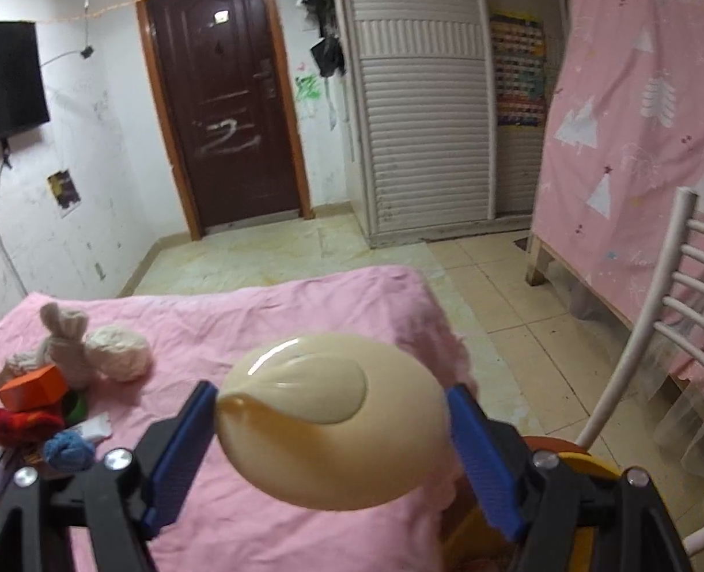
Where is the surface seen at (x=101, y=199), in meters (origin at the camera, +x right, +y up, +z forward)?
(-1.415, 0.515, 1.607)

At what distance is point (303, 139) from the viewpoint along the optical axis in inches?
84.88

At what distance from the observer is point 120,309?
0.32 meters

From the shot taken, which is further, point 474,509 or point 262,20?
point 262,20

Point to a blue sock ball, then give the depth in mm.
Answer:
(67, 450), 151 mm

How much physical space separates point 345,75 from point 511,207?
48.19 inches

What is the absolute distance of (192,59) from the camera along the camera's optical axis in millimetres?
1765

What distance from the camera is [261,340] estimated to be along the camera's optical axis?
262mm

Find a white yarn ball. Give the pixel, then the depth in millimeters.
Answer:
(121, 352), 222 millimeters

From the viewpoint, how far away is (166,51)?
168.3 cm

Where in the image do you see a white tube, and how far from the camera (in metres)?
[93,430], 0.189 metres

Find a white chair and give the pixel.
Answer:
(653, 297)

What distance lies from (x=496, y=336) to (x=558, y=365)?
0.919 ft

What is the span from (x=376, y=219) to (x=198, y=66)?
5.009ft

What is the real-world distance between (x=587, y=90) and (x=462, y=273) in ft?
3.43

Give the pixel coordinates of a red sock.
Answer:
(21, 424)

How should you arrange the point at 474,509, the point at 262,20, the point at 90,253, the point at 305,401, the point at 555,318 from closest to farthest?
the point at 305,401 → the point at 474,509 → the point at 555,318 → the point at 90,253 → the point at 262,20

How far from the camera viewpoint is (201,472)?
0.17m

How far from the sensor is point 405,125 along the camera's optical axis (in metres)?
1.62

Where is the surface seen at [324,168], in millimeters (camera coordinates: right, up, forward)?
(-177, 789, 2287)

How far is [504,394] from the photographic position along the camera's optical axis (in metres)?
1.07

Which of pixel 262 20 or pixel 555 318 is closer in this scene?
pixel 555 318

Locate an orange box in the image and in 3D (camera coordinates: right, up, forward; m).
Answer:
(32, 387), at (-0.232, -0.072, 0.172)
